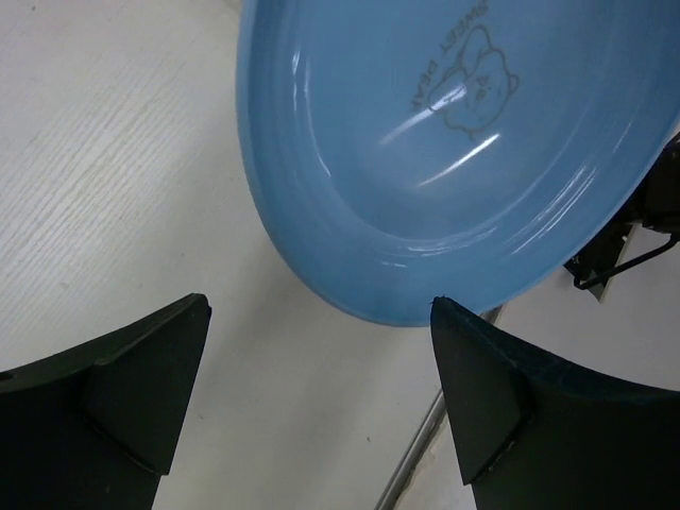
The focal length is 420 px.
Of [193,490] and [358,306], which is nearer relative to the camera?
[358,306]

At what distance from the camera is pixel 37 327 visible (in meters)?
0.31

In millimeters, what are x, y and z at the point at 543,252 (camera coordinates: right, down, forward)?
(102, -3, 200)

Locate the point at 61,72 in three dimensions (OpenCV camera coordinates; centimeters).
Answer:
(-20.6, -14.1, 31.3)

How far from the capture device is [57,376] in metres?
0.08

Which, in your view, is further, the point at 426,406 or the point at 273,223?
the point at 426,406

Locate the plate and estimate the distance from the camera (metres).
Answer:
[446,149], 0.174 metres

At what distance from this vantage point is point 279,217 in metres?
0.14

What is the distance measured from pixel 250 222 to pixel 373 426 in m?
0.23

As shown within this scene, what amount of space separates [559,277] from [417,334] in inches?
8.02

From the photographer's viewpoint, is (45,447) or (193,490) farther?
(193,490)

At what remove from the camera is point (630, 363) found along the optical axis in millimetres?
546

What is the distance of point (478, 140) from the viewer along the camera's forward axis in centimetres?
17.8

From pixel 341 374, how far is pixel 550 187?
0.874 ft

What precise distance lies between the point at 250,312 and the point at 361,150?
9.63 inches

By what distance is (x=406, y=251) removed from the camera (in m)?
0.18

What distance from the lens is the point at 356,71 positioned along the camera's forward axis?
0.14 metres

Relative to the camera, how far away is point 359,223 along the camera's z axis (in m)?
0.17
